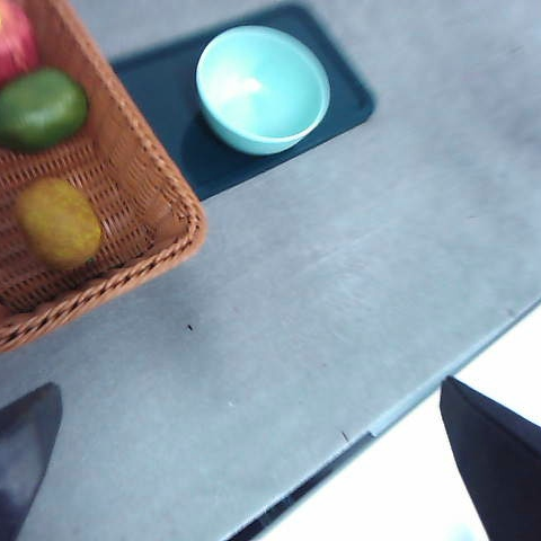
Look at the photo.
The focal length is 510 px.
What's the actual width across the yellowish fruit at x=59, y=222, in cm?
It's about 5.1 centimeters across.
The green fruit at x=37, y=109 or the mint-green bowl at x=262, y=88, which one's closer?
Pretty sure it's the green fruit.
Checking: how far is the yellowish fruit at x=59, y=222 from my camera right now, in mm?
The camera is 377 millimeters from the yellowish fruit at x=59, y=222.
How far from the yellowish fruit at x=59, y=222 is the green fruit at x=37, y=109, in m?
Somewhere around 0.099 meters.
